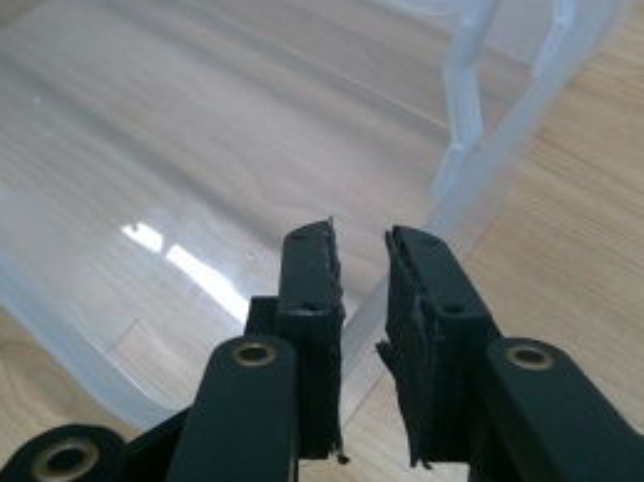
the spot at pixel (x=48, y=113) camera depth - 29 cm
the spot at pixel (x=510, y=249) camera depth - 23 cm
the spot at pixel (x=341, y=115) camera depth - 28 cm
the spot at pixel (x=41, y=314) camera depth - 22 cm
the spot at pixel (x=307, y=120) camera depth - 27 cm
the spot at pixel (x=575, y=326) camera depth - 21 cm
